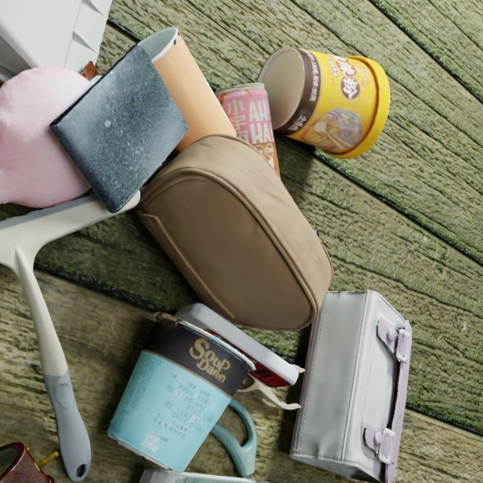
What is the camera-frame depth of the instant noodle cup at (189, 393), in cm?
68.5
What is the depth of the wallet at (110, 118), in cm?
64.0
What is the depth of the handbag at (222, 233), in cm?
71.7
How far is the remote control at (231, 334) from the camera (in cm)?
74.6
